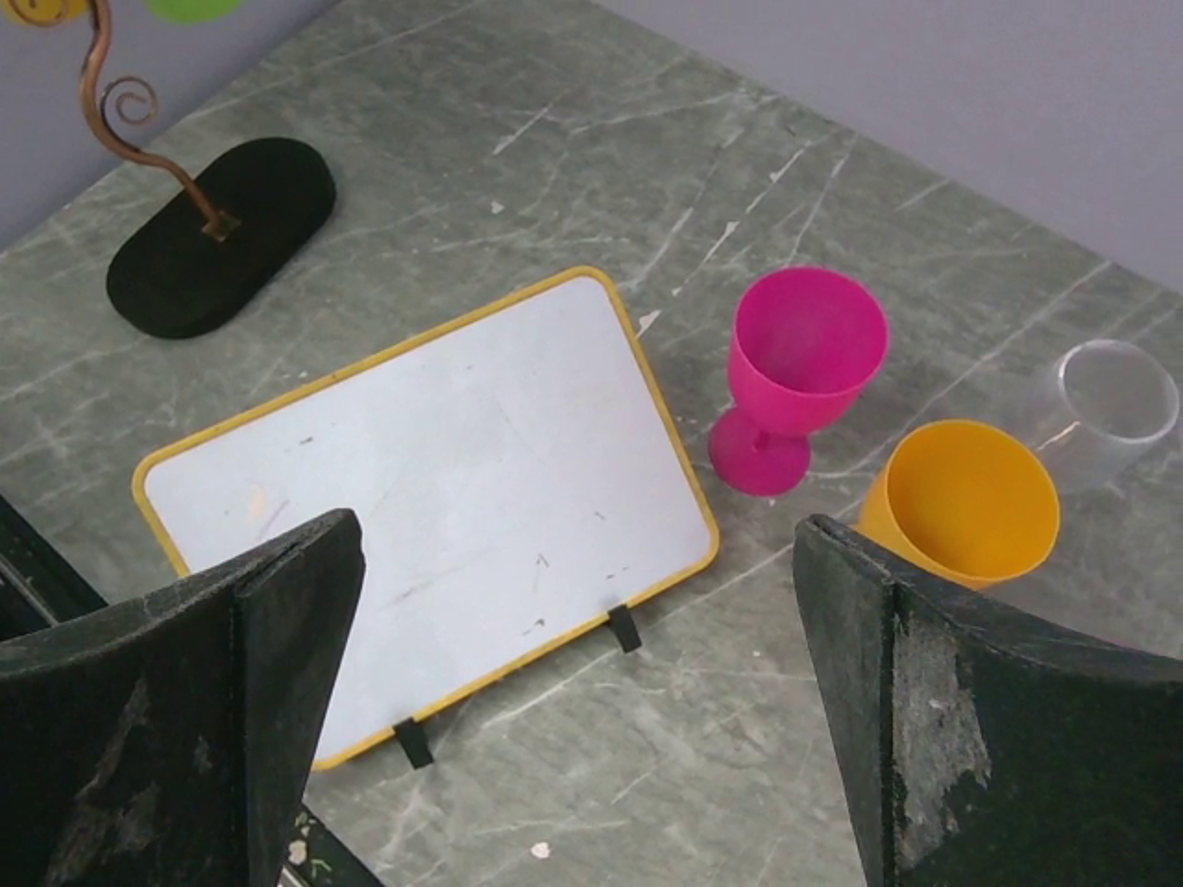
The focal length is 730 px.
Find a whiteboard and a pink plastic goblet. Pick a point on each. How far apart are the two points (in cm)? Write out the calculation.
Whiteboard: at (503, 451), depth ≈ 44.3 cm
Pink plastic goblet: at (810, 333), depth ≈ 44.1 cm
Difference in the image plane ≈ 20.0 cm
Depth difference = 44.3 - 44.1 = 0.2 cm
Total distance = √(difference in the image plane² + depth difference²) = √(20.0² + 0.2²) = 20.0 cm
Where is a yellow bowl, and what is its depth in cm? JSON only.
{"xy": [963, 503], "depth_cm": 40.7}
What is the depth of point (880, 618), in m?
0.106
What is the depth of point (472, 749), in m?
0.460
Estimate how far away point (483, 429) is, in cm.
43.9
